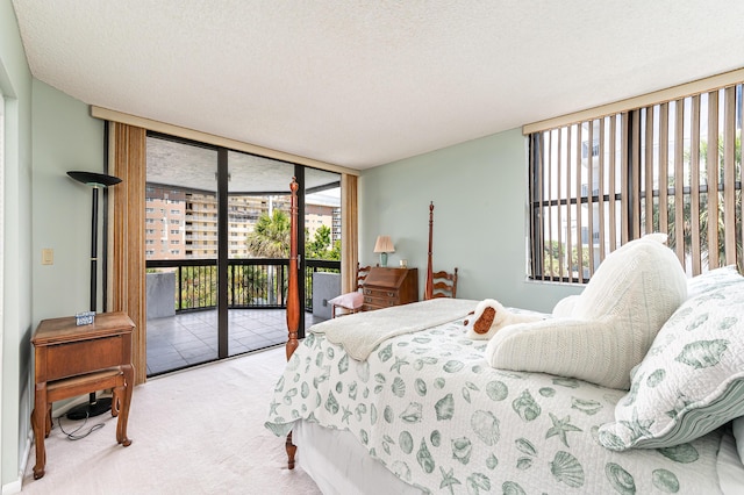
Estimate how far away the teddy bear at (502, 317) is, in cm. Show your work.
Edge pixels: (472, 338), (541, 314)
True span ≈ 36.2 cm
Span in the image = √((541 − 472)² + (338 − 314)²) = 73 px
Focal length ≈ 320 px
Distance from the camera = focal length × true span / span in the image = 320 × 36.2 / 73 = 158.7 cm
